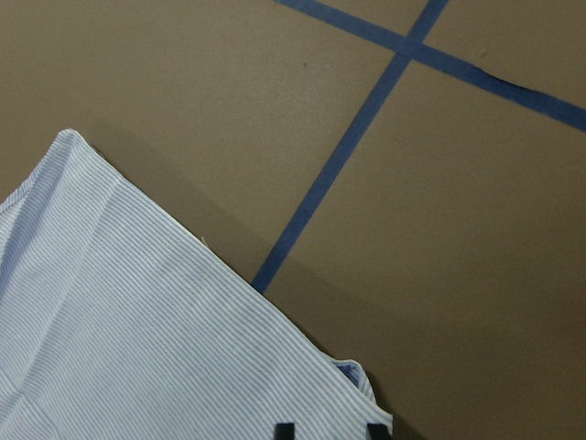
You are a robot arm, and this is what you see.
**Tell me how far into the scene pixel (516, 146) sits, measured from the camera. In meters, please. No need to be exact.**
0.21

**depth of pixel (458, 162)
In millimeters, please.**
217

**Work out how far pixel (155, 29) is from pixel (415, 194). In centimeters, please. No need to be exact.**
23

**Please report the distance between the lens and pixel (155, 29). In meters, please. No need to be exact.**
0.31

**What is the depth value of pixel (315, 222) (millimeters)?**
239

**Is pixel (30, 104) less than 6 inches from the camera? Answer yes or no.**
No.

